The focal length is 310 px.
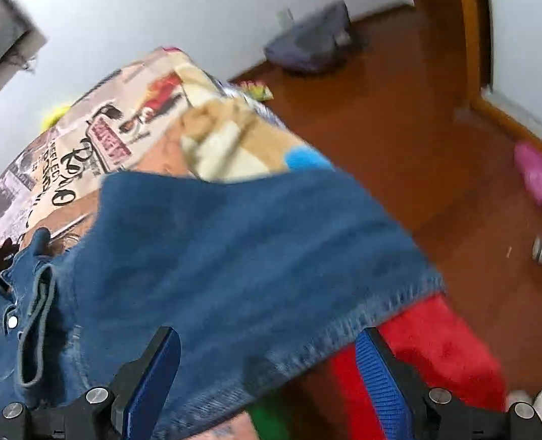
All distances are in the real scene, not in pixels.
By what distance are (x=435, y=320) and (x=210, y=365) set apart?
0.13 m

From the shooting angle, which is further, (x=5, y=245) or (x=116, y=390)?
(x=5, y=245)

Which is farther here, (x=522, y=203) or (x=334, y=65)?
(x=334, y=65)

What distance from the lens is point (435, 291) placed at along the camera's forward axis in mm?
168

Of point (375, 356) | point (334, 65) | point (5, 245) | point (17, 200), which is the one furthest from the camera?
point (334, 65)

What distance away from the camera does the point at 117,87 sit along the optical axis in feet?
2.23

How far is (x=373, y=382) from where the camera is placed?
0.09 meters

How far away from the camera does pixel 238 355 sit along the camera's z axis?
153 millimetres

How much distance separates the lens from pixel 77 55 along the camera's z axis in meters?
1.11

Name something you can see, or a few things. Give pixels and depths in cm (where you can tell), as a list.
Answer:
- pink slipper (538, 174)
- cuffed sleeve (38, 326): 17.3 cm

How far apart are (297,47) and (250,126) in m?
1.14

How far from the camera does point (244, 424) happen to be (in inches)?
5.32

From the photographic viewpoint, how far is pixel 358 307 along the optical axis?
16.4cm

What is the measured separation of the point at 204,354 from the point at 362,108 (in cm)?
118.8

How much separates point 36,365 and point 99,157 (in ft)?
1.62

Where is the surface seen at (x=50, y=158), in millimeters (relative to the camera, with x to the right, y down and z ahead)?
(-546, -171, 628)

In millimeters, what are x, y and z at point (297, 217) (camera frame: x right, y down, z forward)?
(18, -2, 211)

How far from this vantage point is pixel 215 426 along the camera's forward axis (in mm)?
137
